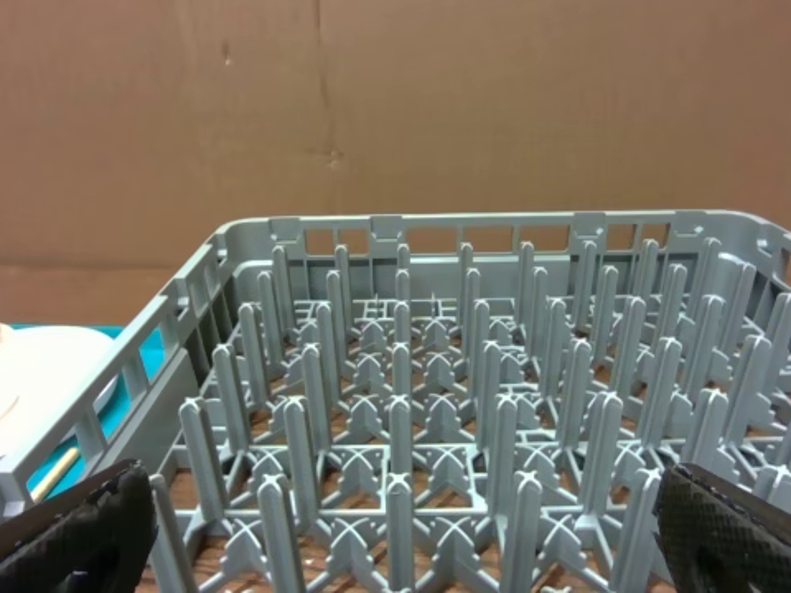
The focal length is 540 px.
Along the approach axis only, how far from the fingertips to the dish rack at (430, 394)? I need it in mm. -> Around 232 mm
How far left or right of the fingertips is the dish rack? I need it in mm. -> Right by 16 mm
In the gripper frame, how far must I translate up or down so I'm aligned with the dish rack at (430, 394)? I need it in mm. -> Down by 142 mm
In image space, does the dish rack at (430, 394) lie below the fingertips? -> No
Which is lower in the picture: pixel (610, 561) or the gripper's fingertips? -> Pixel (610, 561)
